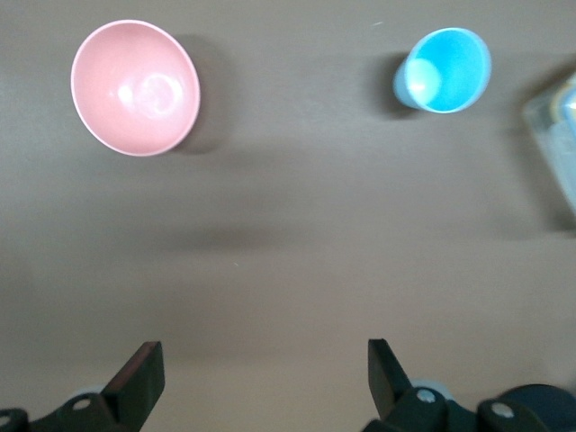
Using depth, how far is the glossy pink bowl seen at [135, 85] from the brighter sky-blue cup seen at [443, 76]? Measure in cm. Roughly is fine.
About 35 centimetres
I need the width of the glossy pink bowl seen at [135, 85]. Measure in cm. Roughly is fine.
About 13 centimetres
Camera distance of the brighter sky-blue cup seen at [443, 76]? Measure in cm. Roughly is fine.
About 39 centimetres
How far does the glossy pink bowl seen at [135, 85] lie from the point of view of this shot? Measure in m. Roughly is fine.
About 0.40 metres
